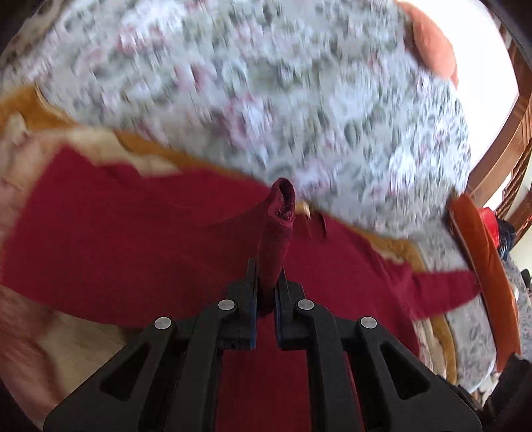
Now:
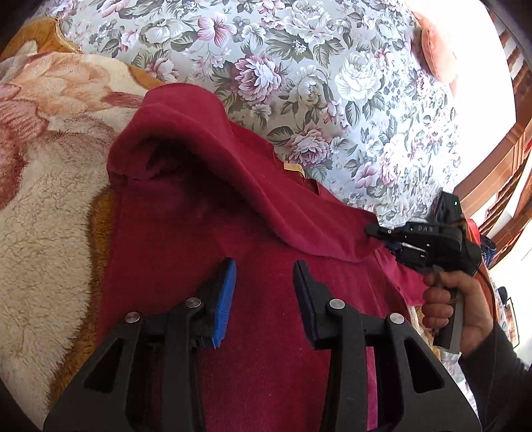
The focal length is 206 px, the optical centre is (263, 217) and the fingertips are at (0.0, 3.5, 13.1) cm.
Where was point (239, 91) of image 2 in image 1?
[232, 141]
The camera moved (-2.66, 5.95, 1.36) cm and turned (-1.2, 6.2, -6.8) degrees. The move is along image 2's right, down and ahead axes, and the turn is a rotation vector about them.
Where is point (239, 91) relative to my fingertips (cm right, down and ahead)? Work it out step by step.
Match in image 1: (232, 141)
Lens distortion: too large to triangulate
Depth ~ 26.7 cm
Right of the camera ~ -3.7 cm
Down from the camera ~ -19.1 cm
Offset = (right, down, depth) - fingertips = (-3.7, -19.1, 26.7) - (0.0, 3.5, 13.1) = (-3.7, -22.6, 13.6) cm
Would the fingertips close on that exact spot? no
